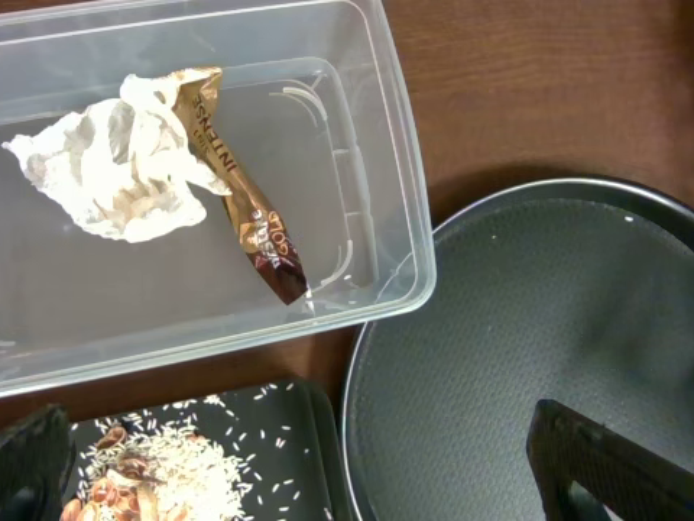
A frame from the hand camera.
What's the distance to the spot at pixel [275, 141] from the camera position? roughly 345 millimetres
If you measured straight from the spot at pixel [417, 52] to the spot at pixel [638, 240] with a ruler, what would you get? roughly 229 millimetres
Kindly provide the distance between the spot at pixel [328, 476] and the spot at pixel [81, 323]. roughly 208 millimetres
